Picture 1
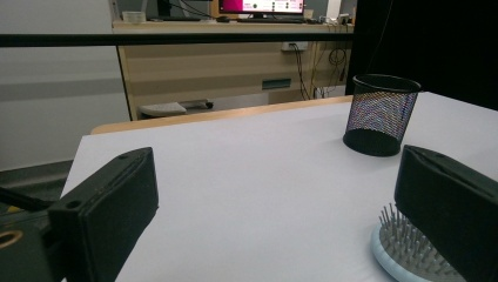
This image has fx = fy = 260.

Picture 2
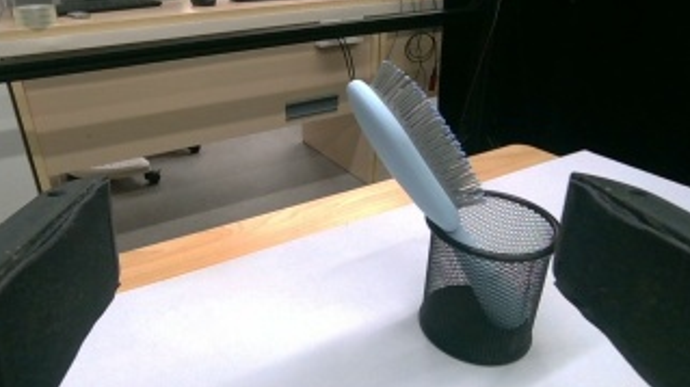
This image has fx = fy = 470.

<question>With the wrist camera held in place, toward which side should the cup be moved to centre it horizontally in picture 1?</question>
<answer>left</answer>
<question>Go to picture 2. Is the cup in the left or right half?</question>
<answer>right</answer>
